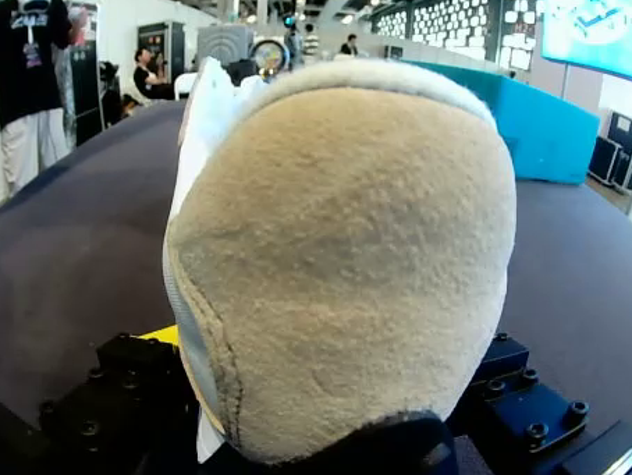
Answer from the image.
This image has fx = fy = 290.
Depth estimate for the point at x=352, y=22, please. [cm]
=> 482.4 cm.
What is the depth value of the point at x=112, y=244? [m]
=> 0.182 m.
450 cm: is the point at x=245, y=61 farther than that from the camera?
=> No.
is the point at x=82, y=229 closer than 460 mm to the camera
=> Yes.
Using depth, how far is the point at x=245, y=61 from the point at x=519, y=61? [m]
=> 5.166 m.
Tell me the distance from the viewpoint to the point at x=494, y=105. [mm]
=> 298 mm.
